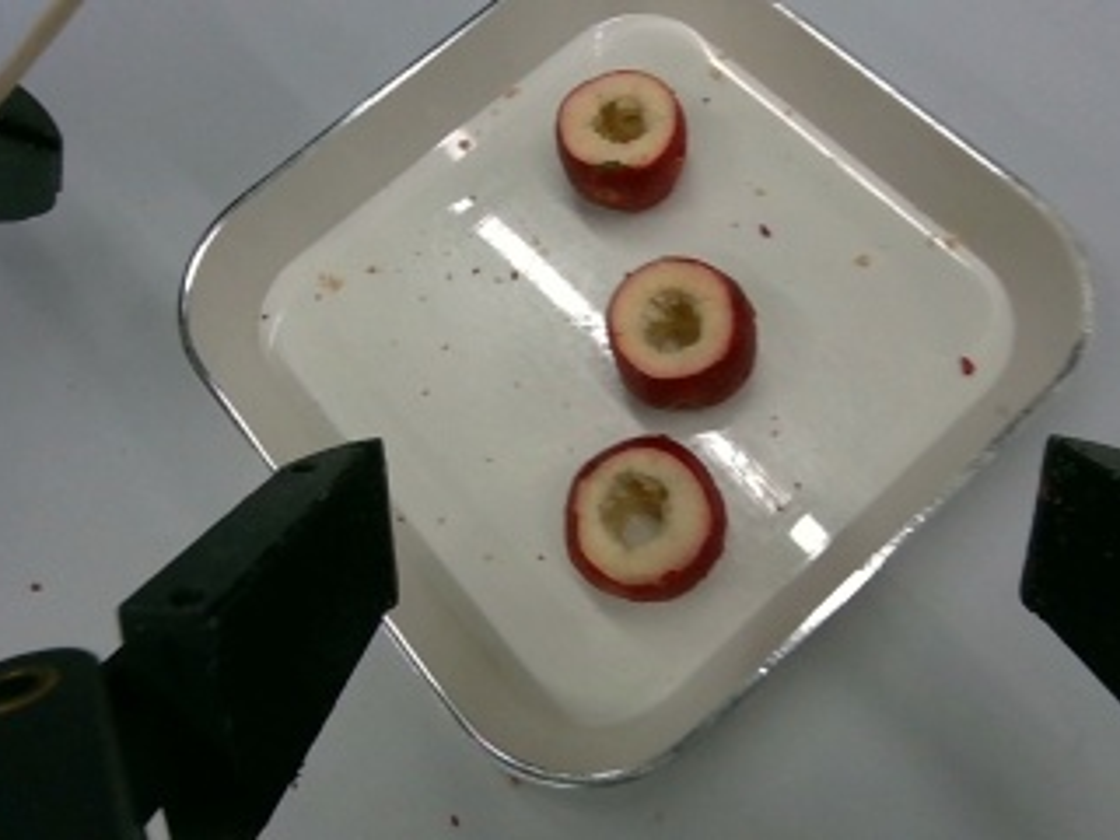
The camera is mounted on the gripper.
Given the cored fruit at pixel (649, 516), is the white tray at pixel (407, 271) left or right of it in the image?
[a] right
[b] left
[b] left
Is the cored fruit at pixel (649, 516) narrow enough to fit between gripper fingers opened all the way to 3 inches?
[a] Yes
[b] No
[a] Yes
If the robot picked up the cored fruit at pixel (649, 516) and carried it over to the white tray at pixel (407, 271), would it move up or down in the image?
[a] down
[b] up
[b] up
